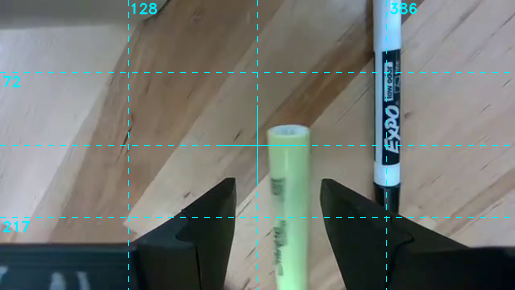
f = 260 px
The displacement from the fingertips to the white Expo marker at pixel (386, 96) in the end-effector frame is 4 centimetres right, 4 centimetres up and 1 centimetre forward.
